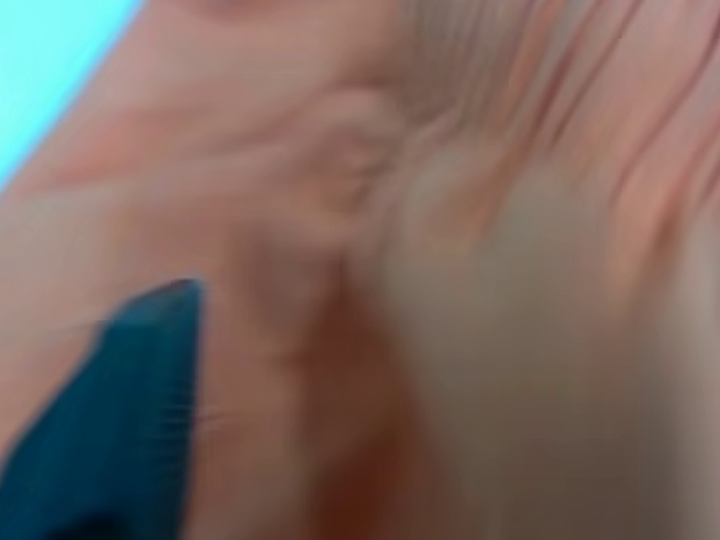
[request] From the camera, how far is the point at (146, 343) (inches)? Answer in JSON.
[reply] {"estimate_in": 3.1}
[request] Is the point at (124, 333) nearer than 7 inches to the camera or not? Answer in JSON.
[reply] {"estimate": true}
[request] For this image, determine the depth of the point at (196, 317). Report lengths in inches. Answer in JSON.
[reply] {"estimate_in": 3.4}
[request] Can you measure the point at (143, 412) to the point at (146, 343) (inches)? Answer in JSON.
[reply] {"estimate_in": 0.4}
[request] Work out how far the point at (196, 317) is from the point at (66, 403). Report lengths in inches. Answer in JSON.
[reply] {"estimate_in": 0.8}
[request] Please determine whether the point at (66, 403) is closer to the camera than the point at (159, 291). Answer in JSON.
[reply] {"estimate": true}
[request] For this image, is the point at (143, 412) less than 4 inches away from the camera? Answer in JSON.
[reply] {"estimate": true}
